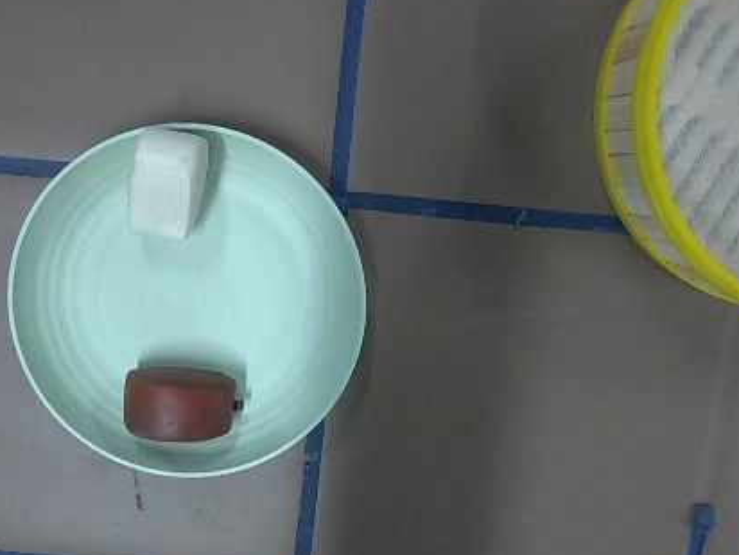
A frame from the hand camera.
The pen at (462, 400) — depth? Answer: can't see any pen
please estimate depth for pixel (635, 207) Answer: about 45.3 centimetres
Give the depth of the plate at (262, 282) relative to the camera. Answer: about 48.7 centimetres
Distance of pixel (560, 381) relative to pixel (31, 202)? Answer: about 33.0 centimetres
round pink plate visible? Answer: no
